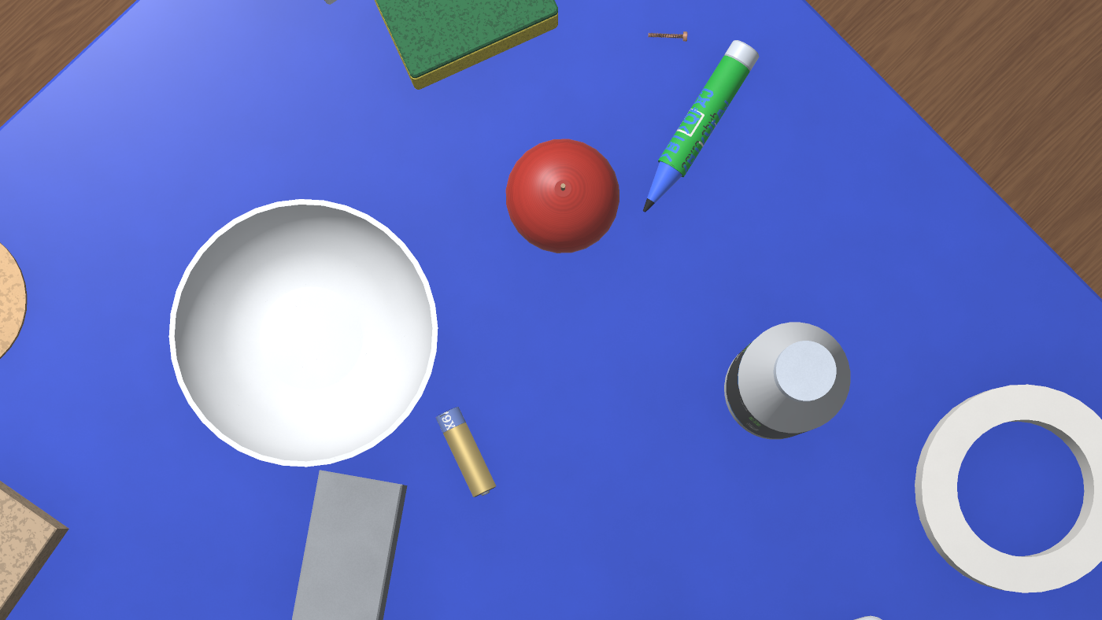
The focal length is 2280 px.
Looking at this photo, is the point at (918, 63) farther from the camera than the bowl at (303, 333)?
yes
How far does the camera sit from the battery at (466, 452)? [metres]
~1.27 metres
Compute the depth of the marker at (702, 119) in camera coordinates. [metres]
~1.29 metres
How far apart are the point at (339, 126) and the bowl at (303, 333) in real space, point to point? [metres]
~0.12 metres
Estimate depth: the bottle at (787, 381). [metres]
~1.13 metres
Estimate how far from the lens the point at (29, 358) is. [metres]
~1.29 metres
